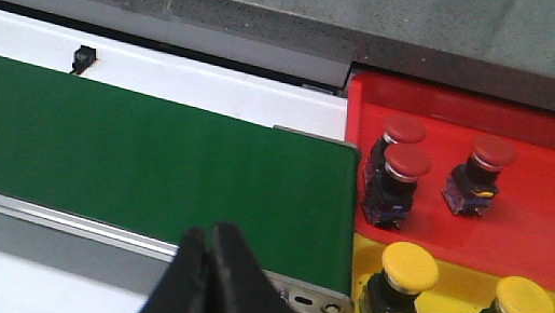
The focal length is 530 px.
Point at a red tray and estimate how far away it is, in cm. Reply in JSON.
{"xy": [510, 242], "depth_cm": 48.5}
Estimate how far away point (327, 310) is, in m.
0.354
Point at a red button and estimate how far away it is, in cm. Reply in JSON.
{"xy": [407, 161], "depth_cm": 44.2}
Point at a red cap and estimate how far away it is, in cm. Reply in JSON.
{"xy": [402, 126], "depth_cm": 47.7}
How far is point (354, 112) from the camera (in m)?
0.562
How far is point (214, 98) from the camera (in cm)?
60.5
